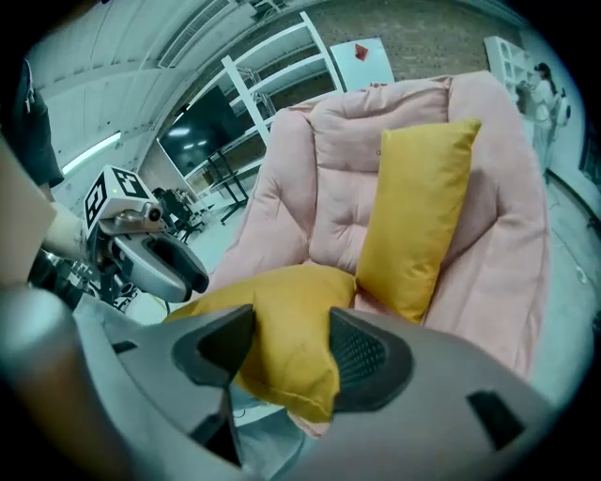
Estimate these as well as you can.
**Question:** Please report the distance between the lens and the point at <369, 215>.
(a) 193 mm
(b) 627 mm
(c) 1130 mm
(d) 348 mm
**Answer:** d

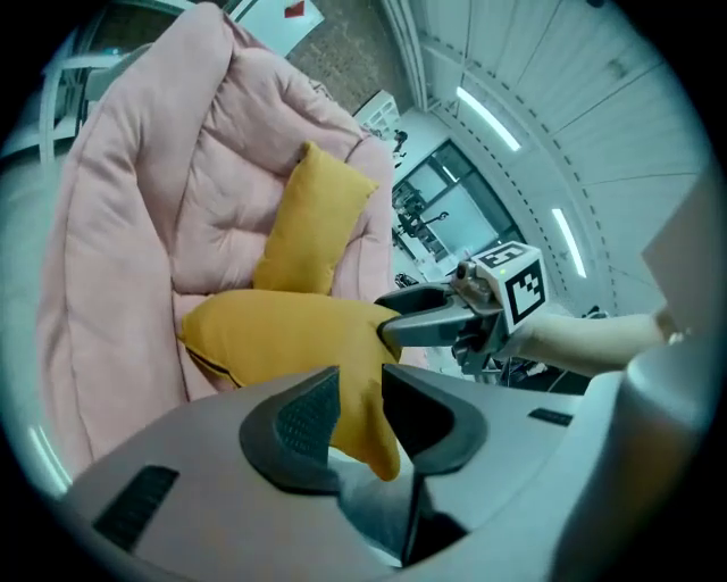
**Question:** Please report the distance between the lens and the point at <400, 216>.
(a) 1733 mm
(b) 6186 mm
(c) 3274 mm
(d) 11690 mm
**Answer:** c

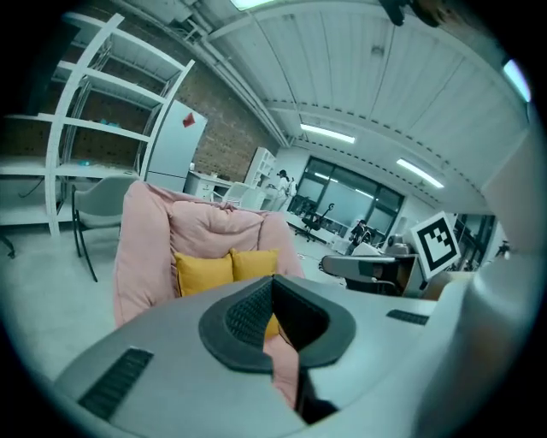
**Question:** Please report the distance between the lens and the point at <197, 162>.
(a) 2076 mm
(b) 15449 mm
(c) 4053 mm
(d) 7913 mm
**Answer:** a

